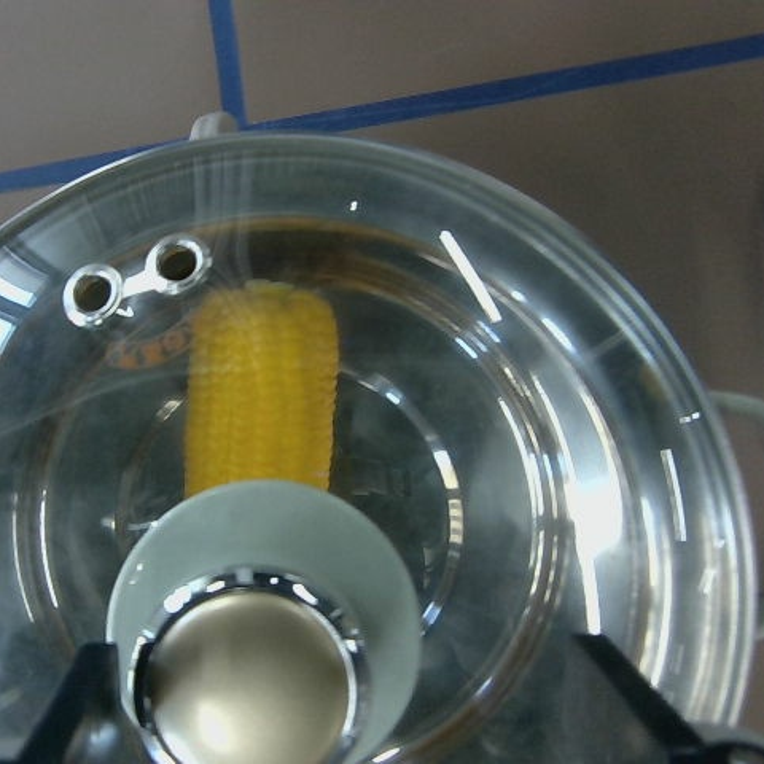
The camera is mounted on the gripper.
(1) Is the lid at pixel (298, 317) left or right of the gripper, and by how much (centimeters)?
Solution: left by 0.7 cm
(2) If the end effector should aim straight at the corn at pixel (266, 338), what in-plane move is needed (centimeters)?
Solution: left by 1.7 cm and up by 6.6 cm
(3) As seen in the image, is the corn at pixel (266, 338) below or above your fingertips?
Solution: above
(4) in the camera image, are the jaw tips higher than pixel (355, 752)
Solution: yes
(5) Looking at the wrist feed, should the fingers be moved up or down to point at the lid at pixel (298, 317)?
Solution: up
